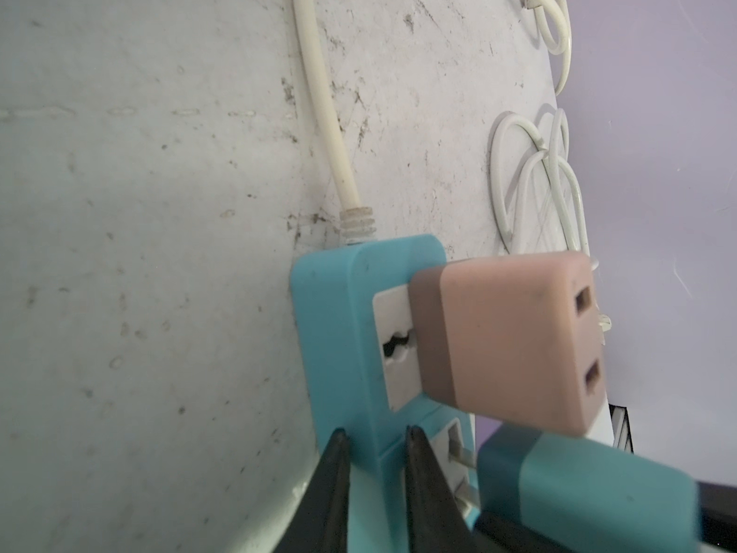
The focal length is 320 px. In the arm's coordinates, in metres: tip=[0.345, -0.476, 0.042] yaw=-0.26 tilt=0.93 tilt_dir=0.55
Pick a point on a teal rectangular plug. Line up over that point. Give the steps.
Teal rectangular plug: pixel (585, 492)
Going straight down, the gripper lands at: (377, 450)
Offset right in the picture ≈ 0.025 m
Offset up in the picture ≈ -0.004 m
Picture right, in the arm's axes = (cos(yaw), sin(yaw)) = (cos(-0.26), sin(-0.26)) = (0.966, -0.257)
Picture up, in the arm's axes = (-sin(yaw), cos(yaw)) = (0.257, 0.966)
Move = offset right × picture right + offset up × picture up = 0.025 × (0.966, -0.257) + (-0.004) × (0.257, 0.966) = (0.023, -0.010) m
Goal = tip + move = (0.345, -0.476) + (0.023, -0.010) = (0.368, -0.486) m
Distance to move = √(0.023² + (-0.010)²) = 0.025 m
Lined up before the move (within 0.02 m)? 0.025 ≥ 0.02, so no
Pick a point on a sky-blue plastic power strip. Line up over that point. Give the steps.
Sky-blue plastic power strip: pixel (326, 332)
Going straight down, the gripper lands at: (377, 450)
Offset right in the picture ≈ -0.014 m
Offset up in the picture ≈ 0.032 m
Picture right, in the arm's axes = (cos(yaw), sin(yaw)) = (cos(-0.26), sin(-0.26)) = (0.966, -0.257)
Picture up, in the arm's axes = (-sin(yaw), cos(yaw)) = (0.257, 0.966)
Move = offset right × picture right + offset up × picture up = -0.014 × (0.966, -0.257) + 0.032 × (0.257, 0.966) = (-0.005, 0.035) m
Goal = tip + move = (0.345, -0.476) + (-0.005, 0.035) = (0.340, -0.441) m
Distance to move = √((-0.005)² + 0.035²) = 0.035 m
Lined up before the move (within 0.02 m)? 0.035 ≥ 0.02, so no
